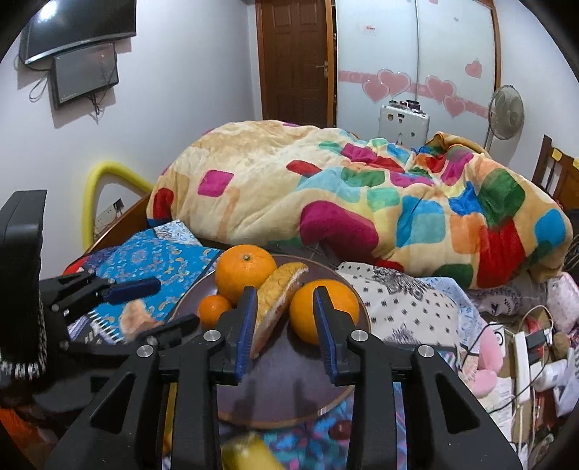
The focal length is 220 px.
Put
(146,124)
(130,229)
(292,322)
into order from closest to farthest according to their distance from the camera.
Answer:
(292,322)
(130,229)
(146,124)

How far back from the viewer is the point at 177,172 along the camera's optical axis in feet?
2.052

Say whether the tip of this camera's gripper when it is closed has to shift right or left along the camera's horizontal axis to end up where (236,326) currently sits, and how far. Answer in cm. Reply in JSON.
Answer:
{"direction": "left", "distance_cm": 2.0}

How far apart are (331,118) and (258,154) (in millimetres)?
1404

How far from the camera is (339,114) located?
1667mm

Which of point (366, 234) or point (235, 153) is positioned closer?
point (366, 234)

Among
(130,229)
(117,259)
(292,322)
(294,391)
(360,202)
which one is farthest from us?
(130,229)

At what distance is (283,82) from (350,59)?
1.000m

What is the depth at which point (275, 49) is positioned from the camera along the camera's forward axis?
1.840m

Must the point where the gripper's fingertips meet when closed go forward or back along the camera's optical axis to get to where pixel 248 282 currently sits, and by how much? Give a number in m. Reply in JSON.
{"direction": "forward", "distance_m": 0.075}

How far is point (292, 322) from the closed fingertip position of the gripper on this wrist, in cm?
7.0

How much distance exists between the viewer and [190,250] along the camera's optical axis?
318mm

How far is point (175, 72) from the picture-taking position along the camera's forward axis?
115.7 cm

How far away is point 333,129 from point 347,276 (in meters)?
0.800

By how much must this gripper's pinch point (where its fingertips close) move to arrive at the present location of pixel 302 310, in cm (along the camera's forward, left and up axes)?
(5.3, -1.5, -2.3)

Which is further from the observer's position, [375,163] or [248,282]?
[375,163]

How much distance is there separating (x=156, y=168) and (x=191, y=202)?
1052 millimetres

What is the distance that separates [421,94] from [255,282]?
1.980 metres

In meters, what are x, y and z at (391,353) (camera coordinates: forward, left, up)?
(0.064, -0.038, -0.039)

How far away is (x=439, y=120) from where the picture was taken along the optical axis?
51.74 inches

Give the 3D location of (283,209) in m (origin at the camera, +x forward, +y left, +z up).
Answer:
(0.436, -0.001, 0.060)

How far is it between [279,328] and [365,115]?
1917mm

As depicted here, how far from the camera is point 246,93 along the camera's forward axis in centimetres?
216.1

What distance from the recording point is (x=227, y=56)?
1.615 m

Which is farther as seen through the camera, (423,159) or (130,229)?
(423,159)

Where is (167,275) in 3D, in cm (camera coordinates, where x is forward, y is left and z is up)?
(28.0, 16.1, -4.9)

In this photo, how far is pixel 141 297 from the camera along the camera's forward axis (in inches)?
6.44
